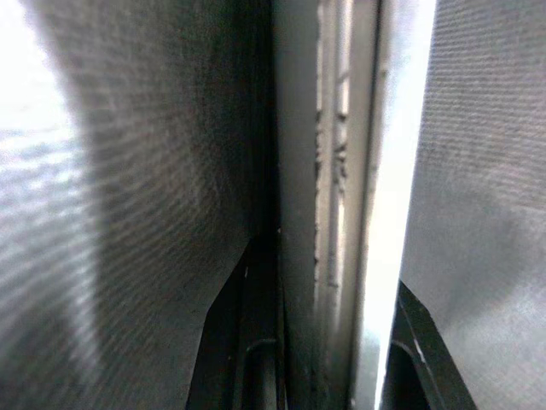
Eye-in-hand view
Tell me if point column 185, row 163 is nearer to the camera than 30 millimetres.

Nope

At what distance from the camera does point column 327, row 354 appear? (in mm) No need to be exact. Leave out the unit.

54

What depth does the camera see point column 180, row 293 at? (in mm) No need to be exact. Leave out the unit.

77

Q: distance between point column 185, row 163 and point column 88, row 278? (in mm) No need to be exact. Leave out the unit.

28

How far is point column 130, row 329 away from point column 180, row 293? (in mm) No need to be exact. Leave out the unit.

13

Camera distance of point column 327, row 366? (in mm) No need to be exact. Leave out the unit.

55

From the camera, how far is point column 198, row 134? (in mm) No need to be exact. Leave out the unit.

70

